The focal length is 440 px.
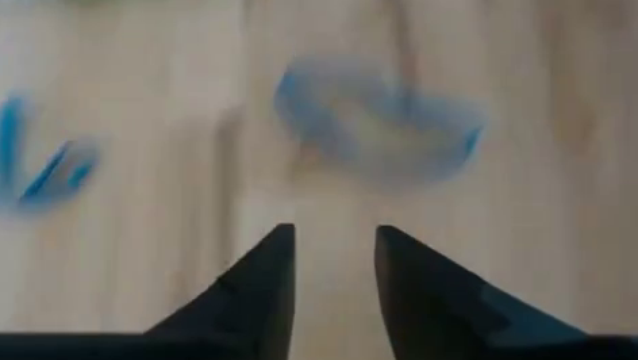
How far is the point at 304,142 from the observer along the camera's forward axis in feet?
0.552

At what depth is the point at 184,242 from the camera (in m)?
0.162

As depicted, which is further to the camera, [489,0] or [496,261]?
[489,0]

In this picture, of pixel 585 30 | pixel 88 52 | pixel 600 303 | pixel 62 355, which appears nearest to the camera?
pixel 62 355

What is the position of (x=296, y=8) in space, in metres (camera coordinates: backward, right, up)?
(-0.185, -0.010, 0.073)

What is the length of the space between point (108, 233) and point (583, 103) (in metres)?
0.184

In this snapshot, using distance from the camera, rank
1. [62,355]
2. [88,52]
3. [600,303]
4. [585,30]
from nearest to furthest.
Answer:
[62,355]
[600,303]
[585,30]
[88,52]

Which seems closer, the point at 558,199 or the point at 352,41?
the point at 558,199

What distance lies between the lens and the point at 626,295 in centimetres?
14.4

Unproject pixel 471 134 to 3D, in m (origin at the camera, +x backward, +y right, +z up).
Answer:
(-0.163, 0.056, 0.017)

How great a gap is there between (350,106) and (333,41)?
0.100 feet

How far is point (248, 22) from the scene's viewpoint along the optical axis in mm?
186

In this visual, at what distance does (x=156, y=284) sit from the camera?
0.158m

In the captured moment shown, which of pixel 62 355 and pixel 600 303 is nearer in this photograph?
pixel 62 355

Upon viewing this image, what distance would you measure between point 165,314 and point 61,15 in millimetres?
148

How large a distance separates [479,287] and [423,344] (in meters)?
0.014

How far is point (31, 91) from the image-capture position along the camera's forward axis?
188mm

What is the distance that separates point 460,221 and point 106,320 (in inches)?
5.19

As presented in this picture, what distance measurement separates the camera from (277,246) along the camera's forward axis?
0.297ft

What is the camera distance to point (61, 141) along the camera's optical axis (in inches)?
7.05

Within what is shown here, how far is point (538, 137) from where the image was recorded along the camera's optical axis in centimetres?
16.0

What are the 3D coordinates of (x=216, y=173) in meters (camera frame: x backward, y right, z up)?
(-0.168, -0.040, 0.002)

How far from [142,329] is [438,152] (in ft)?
0.408
